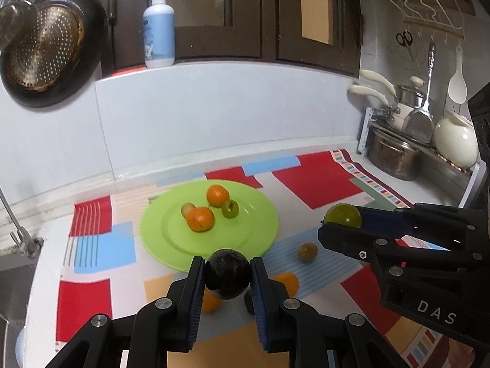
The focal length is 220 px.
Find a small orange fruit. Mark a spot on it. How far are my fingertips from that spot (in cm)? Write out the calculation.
Where the fingertips would meet: pixel (226, 264), depth: about 13.1 cm
Small orange fruit: pixel (216, 195), depth: about 36.2 cm
Ahead = object depth - fingertip depth = 36.2 - 13.1 = 23.1 cm
Right of the fingertips: about -1.7 cm
Down from the fingertips: about -5.6 cm
Total distance = sqrt(ahead^2 + right^2 + down^2) = sqrt(23.1^2 + (-1.7)^2 + (-5.6)^2) = 23.8 cm
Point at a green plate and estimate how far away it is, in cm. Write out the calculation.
Location: (166, 233)
Opposite edges: (140, 236), (276, 209)
Apparent span = sqrt((276 - 140)^2 + (236 - 209)^2) = 139 px
Real span: about 21.8 cm
Depth = focal length * real span / apparent span = 220 * 21.8 / 139 = 34.5 cm
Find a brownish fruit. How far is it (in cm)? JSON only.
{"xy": [306, 252], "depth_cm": 27.4}
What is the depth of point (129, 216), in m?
0.368
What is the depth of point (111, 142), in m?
0.361
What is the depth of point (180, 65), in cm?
33.0
